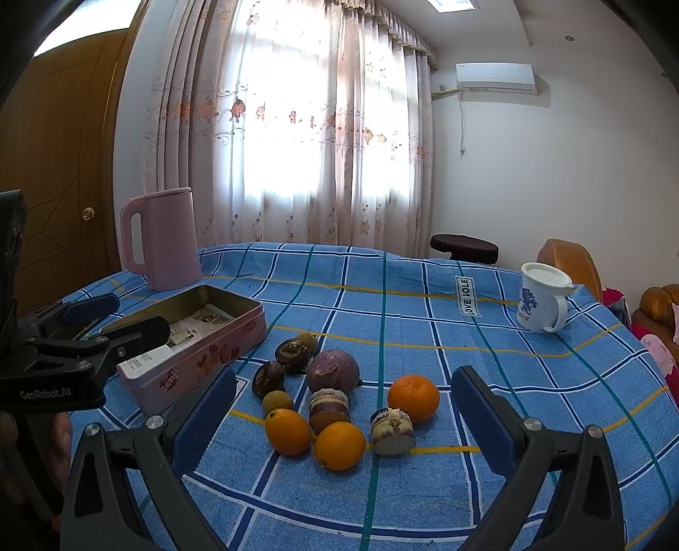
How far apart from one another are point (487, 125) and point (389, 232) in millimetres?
1521

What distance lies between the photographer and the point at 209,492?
0.128 metres

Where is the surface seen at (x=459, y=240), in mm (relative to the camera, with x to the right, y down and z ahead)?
(1014, -448, 2067)

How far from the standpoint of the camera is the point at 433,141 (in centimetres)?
215.1

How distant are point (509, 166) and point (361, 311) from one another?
2407mm

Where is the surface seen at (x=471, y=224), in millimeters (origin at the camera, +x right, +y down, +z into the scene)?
(1269, -657, 2273)

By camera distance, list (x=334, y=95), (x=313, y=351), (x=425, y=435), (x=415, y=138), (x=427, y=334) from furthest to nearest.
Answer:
(x=415, y=138) > (x=334, y=95) > (x=427, y=334) > (x=313, y=351) > (x=425, y=435)

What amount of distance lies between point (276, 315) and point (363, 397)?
8.10 inches

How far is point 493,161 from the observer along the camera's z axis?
1.937 metres

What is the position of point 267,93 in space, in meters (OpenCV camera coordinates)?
(-0.389, -1.030, 1.016)

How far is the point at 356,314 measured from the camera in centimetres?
40.3

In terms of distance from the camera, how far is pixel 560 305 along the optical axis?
29.2cm

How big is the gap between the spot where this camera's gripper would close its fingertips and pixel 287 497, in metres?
0.113

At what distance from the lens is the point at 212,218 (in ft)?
3.464

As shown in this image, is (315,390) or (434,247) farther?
(434,247)

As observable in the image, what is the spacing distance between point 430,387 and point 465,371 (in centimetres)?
12.6

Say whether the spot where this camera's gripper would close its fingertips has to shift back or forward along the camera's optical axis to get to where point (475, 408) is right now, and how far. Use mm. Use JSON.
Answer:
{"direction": "back", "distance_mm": 48}

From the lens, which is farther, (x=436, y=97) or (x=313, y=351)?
(x=436, y=97)

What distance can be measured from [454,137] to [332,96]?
151.5 centimetres

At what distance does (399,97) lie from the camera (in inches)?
67.72

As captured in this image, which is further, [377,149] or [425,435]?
[377,149]

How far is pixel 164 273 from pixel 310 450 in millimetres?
481

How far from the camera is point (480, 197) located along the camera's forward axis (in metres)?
2.139

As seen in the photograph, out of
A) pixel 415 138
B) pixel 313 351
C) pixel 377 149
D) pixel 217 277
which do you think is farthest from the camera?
pixel 415 138

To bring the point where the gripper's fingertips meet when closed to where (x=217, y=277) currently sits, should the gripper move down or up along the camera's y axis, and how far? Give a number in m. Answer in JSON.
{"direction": "up", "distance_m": 0.068}

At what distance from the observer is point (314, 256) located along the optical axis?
0.532 m

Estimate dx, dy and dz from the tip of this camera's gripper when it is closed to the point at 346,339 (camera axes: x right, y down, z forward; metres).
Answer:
(0.004, 0.025, 0.207)
